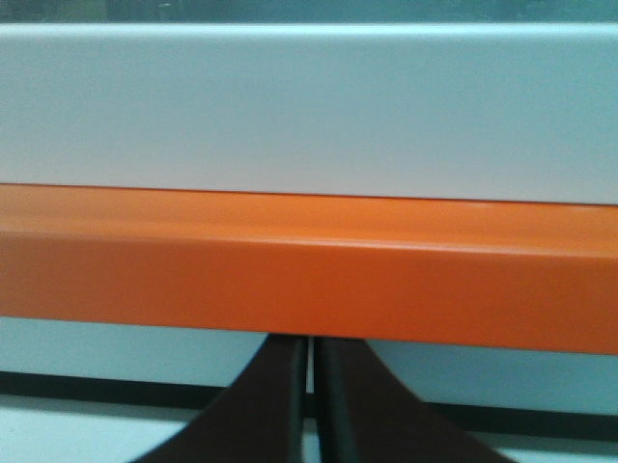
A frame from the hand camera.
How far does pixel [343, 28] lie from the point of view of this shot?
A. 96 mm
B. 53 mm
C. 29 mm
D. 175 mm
A
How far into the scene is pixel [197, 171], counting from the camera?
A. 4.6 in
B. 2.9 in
A
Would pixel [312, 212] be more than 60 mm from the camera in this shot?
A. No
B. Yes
B
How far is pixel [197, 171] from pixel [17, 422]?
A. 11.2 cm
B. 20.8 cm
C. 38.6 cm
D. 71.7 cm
A
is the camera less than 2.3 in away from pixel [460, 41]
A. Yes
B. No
B
